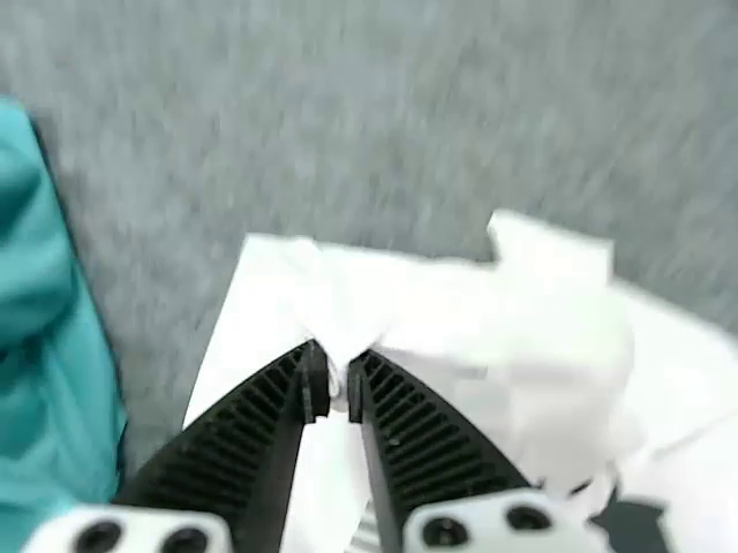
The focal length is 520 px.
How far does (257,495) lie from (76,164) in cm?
16.3

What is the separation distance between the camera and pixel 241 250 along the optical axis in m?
0.196

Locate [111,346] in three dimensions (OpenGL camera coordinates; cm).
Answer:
(-8.7, -2.7, -18.9)

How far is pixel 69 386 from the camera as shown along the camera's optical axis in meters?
0.176

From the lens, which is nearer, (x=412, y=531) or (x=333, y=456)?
(x=412, y=531)

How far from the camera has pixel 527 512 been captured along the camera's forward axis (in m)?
0.076

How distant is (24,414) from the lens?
165mm

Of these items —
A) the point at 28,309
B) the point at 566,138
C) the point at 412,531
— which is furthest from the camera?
the point at 566,138

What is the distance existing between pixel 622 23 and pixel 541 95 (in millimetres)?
49

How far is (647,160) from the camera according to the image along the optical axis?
0.211 m

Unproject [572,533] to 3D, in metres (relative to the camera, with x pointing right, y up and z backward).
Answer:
(0.029, -0.035, -0.071)

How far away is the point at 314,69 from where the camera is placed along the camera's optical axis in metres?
0.207

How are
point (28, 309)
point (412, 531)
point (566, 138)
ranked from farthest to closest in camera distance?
point (566, 138) > point (28, 309) > point (412, 531)

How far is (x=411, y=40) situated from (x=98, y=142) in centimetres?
12.7

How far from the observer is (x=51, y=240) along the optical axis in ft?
0.590

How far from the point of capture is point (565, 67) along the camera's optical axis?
214 mm

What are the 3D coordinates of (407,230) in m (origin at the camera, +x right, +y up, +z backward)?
(0.020, 0.015, -0.200)

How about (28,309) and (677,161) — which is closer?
(28,309)

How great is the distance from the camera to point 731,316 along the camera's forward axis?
8.08 inches

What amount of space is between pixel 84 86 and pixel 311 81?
0.086 meters

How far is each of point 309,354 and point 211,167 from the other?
0.105 meters
